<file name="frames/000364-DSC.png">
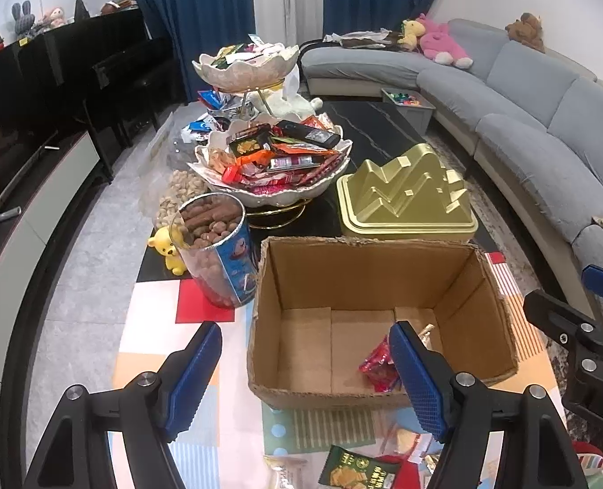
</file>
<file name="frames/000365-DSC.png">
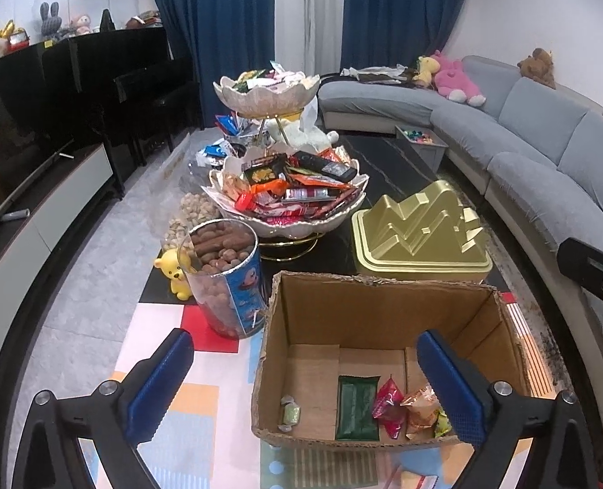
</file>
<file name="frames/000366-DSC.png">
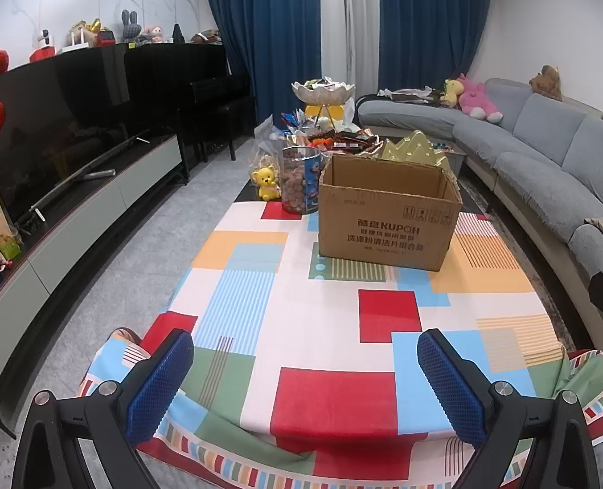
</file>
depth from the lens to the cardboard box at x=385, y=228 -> 17.2 in.
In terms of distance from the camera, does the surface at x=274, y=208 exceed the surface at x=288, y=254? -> Yes.
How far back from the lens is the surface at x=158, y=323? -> 15.7 in.
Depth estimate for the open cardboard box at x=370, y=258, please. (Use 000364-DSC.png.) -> 10.9 in.
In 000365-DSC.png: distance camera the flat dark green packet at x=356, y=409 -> 10.7 in.
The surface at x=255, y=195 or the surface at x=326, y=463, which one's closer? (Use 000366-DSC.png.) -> The surface at x=326, y=463.
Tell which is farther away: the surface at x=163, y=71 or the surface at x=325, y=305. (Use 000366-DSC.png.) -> The surface at x=163, y=71.
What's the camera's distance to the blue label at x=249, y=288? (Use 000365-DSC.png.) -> 12.2 in.
